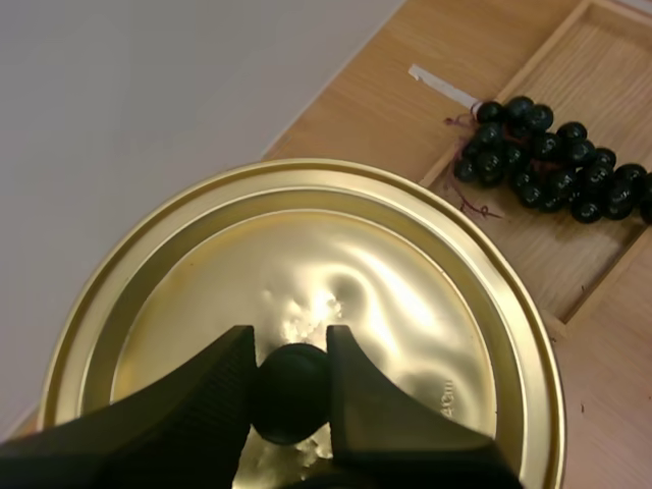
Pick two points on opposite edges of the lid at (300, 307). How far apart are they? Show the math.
True size ≈ 15.8 cm
Edge pixels: (90, 281), (547, 338)
Size in pixels = √((547 - 90)² + (338 - 281)²) = 461 px
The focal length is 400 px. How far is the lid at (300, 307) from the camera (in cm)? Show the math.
Distance from the camera = focal length · true size / size in pixels = 400 · 15.8 / 461 = 13.7 cm
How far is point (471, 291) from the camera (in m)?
0.138
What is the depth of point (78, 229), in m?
0.319
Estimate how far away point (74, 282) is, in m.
0.325
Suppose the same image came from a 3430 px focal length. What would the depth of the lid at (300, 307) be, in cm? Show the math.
Distance from the camera = focal length · true size / size in pixels = 3430 · 15.8 / 461 = 117.6 cm
